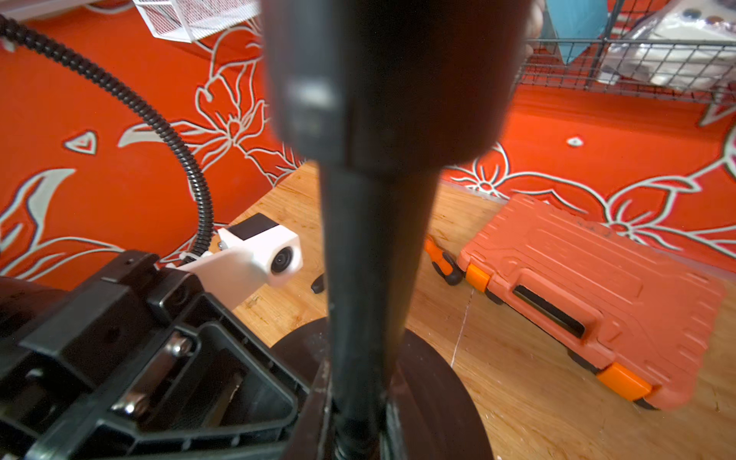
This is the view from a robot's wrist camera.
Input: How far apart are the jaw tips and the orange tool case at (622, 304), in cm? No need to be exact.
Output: 41 cm
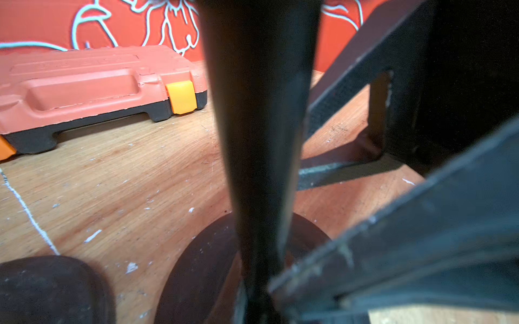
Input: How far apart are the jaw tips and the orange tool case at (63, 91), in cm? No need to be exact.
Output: 28 cm
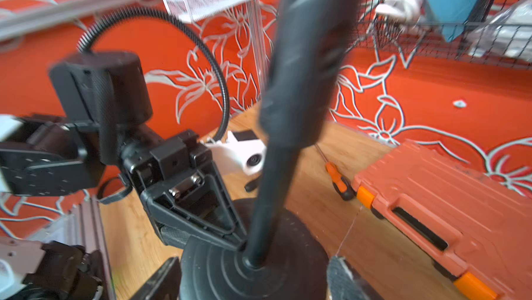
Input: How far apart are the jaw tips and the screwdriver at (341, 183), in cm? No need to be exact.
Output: 41 cm
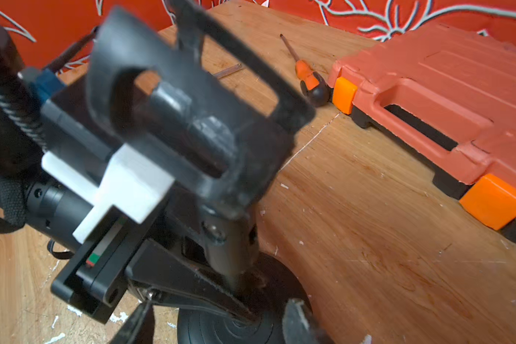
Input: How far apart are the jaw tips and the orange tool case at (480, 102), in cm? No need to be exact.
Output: 33 cm
